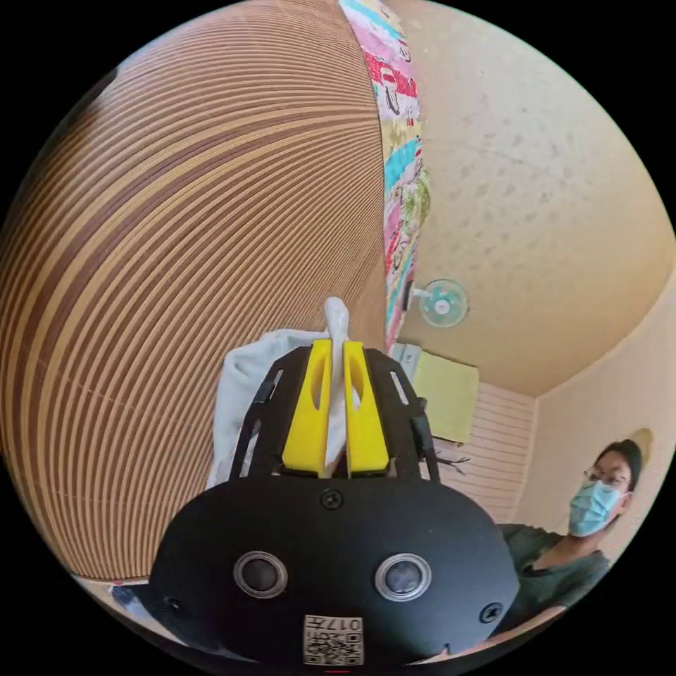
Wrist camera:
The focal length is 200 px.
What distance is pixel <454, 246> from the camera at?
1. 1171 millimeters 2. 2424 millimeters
1
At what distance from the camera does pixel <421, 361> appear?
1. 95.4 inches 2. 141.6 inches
1
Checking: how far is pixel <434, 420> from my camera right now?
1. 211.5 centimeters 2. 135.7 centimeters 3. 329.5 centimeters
1
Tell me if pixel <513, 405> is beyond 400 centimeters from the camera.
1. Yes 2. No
2
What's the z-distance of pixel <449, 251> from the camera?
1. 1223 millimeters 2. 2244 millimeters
1
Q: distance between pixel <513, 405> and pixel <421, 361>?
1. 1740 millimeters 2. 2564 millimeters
1
